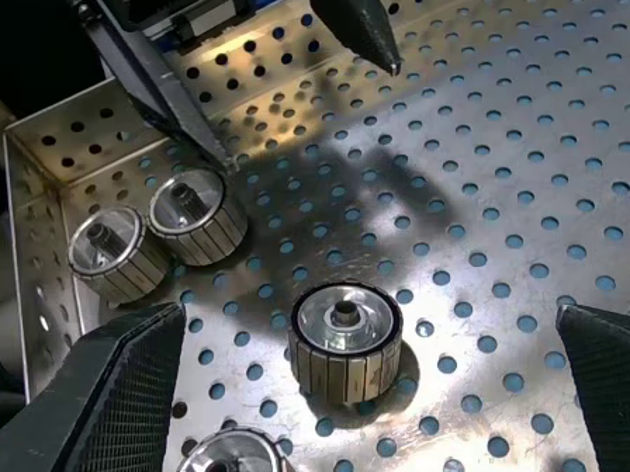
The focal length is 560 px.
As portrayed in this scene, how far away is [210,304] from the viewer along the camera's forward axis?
8.25 inches

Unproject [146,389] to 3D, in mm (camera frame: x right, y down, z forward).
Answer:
(-25, 23, 81)

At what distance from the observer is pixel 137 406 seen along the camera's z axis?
0.076 m

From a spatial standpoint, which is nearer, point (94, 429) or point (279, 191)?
point (94, 429)

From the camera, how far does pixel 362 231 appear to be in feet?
0.702

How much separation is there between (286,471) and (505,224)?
0.380ft

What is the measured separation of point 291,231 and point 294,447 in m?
0.087

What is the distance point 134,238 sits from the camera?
0.674 ft

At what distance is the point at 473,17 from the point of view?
0.904 ft

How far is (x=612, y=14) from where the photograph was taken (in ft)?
0.831

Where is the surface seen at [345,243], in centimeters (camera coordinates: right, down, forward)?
(1.2, 0.3, 21.2)

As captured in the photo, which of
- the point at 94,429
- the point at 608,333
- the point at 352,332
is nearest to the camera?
the point at 94,429

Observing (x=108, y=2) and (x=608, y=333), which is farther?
(x=108, y=2)

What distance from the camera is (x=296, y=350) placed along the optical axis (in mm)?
160

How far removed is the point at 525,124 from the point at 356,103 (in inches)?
2.97

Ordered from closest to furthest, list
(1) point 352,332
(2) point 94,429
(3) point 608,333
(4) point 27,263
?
(2) point 94,429, (3) point 608,333, (1) point 352,332, (4) point 27,263

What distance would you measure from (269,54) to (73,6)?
107 mm

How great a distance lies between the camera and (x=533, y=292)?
18.1 cm

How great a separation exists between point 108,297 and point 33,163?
87 mm

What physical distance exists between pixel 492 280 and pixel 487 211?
3.1cm

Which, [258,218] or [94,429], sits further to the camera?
[258,218]

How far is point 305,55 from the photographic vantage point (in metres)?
0.273

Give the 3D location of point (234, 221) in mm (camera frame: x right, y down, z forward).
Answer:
(-31, -5, 212)
